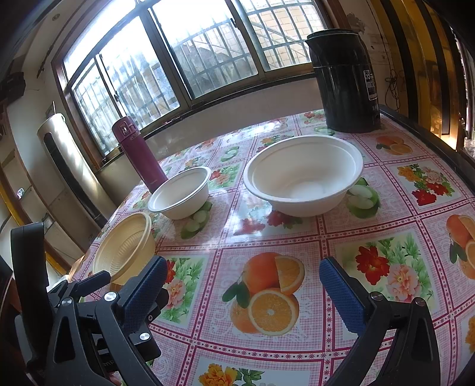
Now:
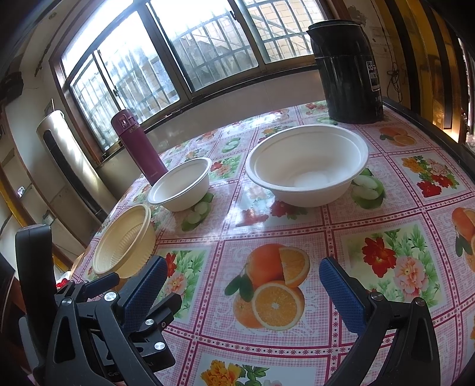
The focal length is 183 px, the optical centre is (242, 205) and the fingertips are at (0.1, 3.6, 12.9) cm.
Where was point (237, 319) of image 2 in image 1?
[234, 325]
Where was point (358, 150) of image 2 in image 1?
[353, 160]
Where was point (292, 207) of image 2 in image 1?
[288, 217]
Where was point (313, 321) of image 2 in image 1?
[307, 327]
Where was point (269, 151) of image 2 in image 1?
[267, 162]
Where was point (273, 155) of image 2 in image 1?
[271, 166]
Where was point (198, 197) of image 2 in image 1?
[198, 206]
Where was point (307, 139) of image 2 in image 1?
[304, 149]
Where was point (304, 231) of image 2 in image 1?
[299, 240]
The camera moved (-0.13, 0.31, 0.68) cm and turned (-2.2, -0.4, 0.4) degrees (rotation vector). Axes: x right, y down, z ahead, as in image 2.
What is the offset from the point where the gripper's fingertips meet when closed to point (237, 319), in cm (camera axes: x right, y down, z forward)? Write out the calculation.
Match in image 1: (234, 325)
Lens distortion: too large to triangulate
Estimated depth: about 14.1 cm
Right of the camera: about -0.4 cm
Down from the camera: about 10.3 cm
From the fingertips = (right, down, depth) - fingertips = (-0.4, 10.3, 14.1) - (0.1, 3.6, 12.9) = (-0.5, 6.7, 1.2) cm
Between the fingers? no
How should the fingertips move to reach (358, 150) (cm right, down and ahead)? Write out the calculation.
Match in image 1: (353, 160)
Lens distortion: too large to triangulate
Estimated depth: about 17.7 cm
Right of the camera: about 13.7 cm
Down from the camera: about -6.4 cm
From the fingertips = (right, down, depth) - fingertips = (13.7, -6.4, 17.7) - (0.1, 3.6, 12.9) = (13.6, -10.0, 4.8) cm
Between the fingers? no
